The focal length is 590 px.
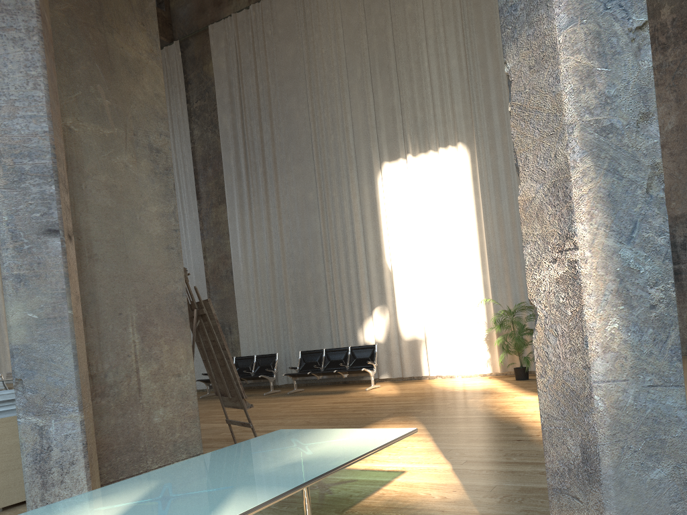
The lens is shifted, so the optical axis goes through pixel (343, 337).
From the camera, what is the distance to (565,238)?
5.82 feet

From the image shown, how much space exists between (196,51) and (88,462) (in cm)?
1375

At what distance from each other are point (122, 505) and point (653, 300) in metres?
1.97

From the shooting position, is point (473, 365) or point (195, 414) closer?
point (195, 414)

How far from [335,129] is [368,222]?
6.94 ft

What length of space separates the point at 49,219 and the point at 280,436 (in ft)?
5.67

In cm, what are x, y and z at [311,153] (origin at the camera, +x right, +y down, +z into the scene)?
(-69, -397, 1275)

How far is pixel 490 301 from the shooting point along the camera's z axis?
1098 centimetres

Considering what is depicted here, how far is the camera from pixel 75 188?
13.6 feet

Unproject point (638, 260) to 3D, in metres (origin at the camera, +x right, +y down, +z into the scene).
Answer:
(0.87, -0.23, 1.75)

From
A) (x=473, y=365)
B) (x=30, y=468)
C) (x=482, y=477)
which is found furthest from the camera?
(x=473, y=365)

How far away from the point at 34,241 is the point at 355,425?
4.55 meters

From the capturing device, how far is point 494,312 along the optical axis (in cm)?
1086

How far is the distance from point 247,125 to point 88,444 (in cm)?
1171

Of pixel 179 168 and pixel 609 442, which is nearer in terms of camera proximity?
pixel 609 442

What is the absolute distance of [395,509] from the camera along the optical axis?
142 inches

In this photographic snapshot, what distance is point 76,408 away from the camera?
317 centimetres

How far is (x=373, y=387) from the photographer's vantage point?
11126 millimetres

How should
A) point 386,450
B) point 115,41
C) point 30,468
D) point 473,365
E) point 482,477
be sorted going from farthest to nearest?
point 473,365 > point 386,450 > point 115,41 > point 482,477 > point 30,468

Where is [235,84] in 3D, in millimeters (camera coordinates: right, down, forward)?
(-2508, -5844, 13646)

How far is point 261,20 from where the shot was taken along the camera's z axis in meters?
13.1

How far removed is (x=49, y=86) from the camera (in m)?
3.23

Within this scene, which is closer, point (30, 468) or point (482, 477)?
point (30, 468)
